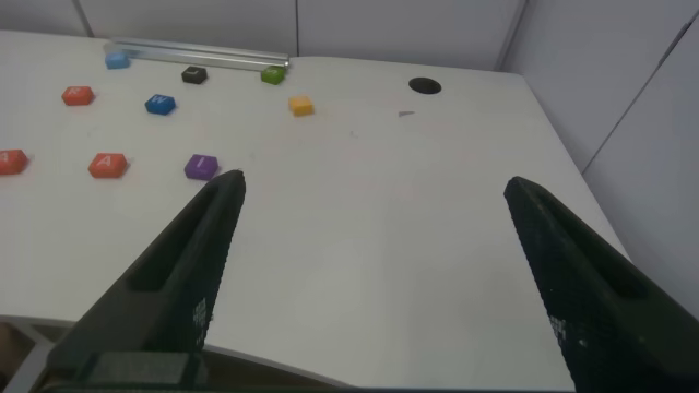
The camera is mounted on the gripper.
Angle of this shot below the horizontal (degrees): 45
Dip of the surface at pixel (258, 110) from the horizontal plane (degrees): 0
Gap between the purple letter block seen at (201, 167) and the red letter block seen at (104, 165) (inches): 3.0
